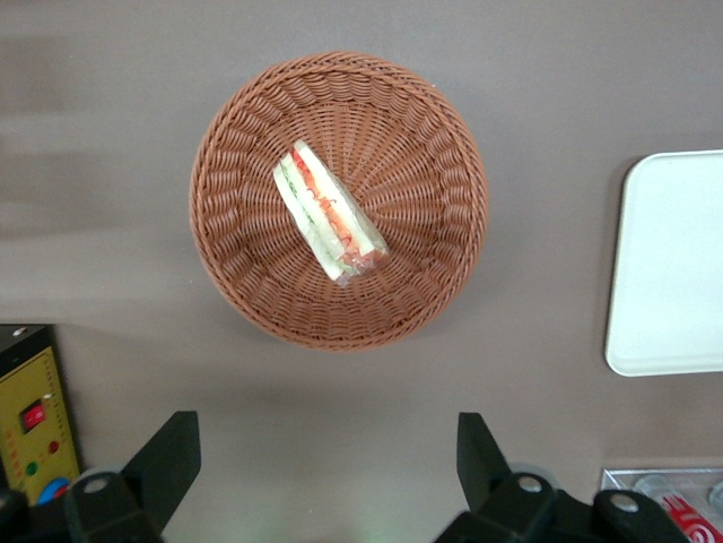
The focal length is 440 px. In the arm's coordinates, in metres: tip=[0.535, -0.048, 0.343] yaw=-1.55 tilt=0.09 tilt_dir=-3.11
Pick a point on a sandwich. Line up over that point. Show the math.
Sandwich: pixel (329, 213)
Going straight down, the gripper lands at: (347, 275)
Error right in the image ≈ -0.017 m
Error up in the image ≈ 0.048 m
Image right, in the arm's axes = (cos(yaw), sin(yaw)) = (cos(-1.55), sin(-1.55)) = (0.021, -1.000)
Image up, in the arm's axes = (-sin(yaw), cos(yaw)) = (1.000, 0.021)
Move = error right × image right + error up × image up = -0.017 × (0.021, -1.000) + 0.048 × (1.000, 0.021) = (0.048, 0.018) m
Goal = tip + move = (0.535, -0.048) + (0.048, 0.018) = (0.583, -0.030) m
Distance to move = √(0.048² + 0.018²) = 0.051 m
Lined up before the move (within 0.02 m)? 0.051 ≥ 0.02, so no
